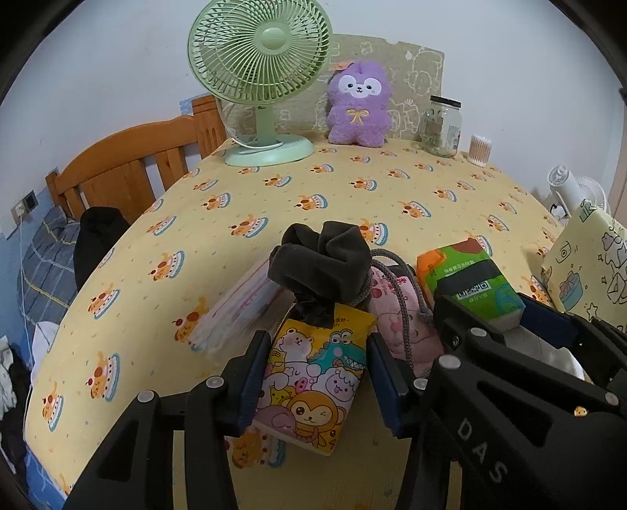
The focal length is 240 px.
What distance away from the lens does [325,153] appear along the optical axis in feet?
1.34

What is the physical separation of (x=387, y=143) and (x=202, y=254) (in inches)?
19.26

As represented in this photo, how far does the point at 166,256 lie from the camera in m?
0.20

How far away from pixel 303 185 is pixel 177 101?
20.53 inches

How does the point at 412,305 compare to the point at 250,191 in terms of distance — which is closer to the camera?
the point at 412,305

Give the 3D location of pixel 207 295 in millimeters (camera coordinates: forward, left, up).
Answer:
(166, 80, -15)

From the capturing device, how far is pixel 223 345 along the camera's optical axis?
0.13 m

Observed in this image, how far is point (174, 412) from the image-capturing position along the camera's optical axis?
6.0 centimetres

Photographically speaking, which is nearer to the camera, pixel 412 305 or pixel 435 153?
pixel 412 305

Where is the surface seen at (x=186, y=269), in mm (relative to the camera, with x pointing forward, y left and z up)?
(186, 111, 4)

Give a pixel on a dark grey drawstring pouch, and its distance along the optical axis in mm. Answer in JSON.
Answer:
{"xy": [325, 263], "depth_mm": 109}

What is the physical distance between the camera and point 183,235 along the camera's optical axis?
22.3cm

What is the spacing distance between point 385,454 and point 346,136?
515 millimetres

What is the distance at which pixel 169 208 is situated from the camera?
0.27m

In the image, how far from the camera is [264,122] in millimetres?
370

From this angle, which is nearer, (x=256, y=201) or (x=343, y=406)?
(x=343, y=406)

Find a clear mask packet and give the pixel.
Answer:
(243, 310)

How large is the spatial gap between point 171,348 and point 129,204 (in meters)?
0.80

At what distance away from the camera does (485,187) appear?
0.33m

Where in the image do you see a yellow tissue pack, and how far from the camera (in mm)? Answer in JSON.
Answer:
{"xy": [314, 377], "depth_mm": 99}

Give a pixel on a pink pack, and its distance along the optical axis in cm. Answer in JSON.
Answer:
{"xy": [396, 318], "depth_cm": 13.7}
